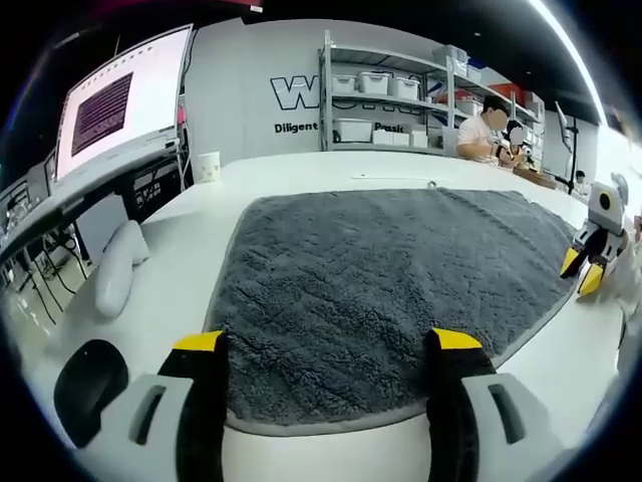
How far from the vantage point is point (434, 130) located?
244.0cm

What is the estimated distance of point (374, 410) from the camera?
0.251ft

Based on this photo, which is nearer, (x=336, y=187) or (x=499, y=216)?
(x=499, y=216)

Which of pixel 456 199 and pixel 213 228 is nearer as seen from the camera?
pixel 213 228

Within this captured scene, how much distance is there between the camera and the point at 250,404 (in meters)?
0.078

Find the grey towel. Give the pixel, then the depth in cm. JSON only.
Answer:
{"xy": [391, 291], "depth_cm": 15.0}

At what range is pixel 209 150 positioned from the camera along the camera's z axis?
214.1cm

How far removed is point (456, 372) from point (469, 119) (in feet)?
5.939

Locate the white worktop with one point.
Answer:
[301, 172]

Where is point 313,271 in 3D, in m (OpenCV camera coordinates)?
(-0.010, 0.025, 0.174)

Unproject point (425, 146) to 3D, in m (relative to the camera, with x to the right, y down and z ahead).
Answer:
(1.285, -1.216, 2.308)

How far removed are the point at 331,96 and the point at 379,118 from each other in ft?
2.937

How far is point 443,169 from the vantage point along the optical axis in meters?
0.633

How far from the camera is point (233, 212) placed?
30.5cm

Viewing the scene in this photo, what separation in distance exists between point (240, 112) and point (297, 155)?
1.894m

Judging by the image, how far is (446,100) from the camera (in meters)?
2.194

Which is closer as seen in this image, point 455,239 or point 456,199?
point 455,239

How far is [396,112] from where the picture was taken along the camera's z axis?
95.03 inches

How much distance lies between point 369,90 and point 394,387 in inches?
91.94
